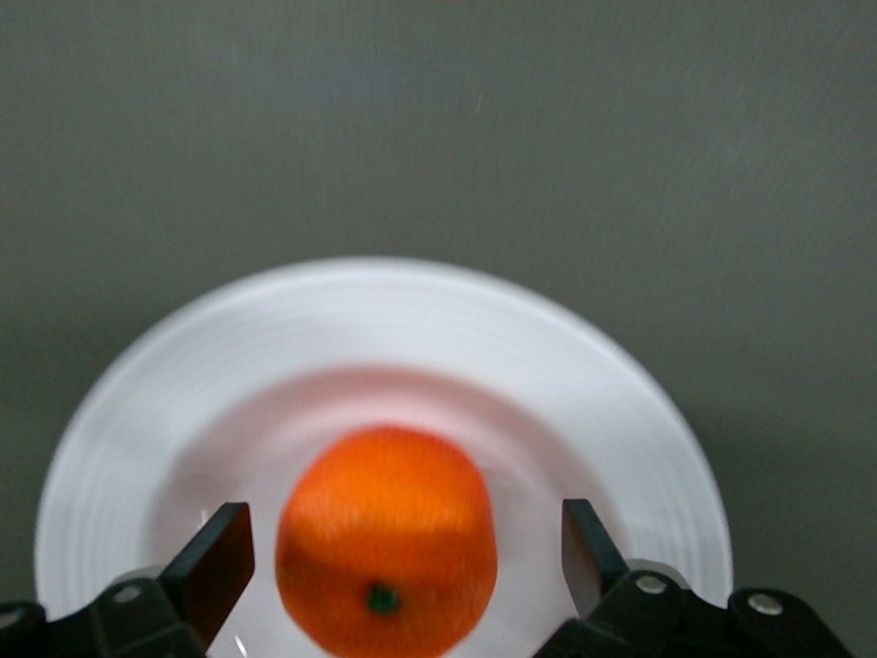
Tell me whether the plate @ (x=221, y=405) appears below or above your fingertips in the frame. In the frame, the plate @ (x=221, y=405) is above the fingertips.
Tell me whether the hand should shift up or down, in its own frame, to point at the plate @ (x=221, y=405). Shift up.
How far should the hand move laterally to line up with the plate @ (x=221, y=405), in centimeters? 5.9 centimeters left.
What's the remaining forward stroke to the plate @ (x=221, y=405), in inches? Around 0.2 inches forward.
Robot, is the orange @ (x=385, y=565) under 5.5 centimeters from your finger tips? Yes.
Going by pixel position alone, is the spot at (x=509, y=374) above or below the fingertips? The spot at (x=509, y=374) appears above the fingertips in the image.
